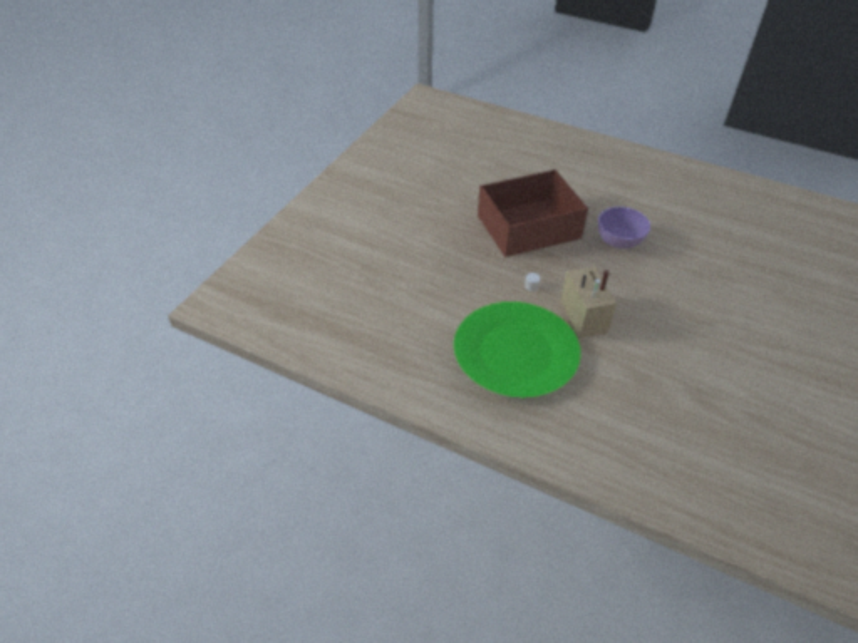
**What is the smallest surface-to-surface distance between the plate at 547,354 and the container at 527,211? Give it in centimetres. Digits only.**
12.2

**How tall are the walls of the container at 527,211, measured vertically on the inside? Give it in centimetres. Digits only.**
6.6

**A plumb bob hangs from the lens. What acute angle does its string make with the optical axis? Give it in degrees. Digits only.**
43

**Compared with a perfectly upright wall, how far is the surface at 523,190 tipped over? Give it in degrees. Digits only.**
0

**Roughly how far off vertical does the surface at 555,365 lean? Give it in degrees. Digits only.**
73

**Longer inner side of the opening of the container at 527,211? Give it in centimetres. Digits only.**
14.6

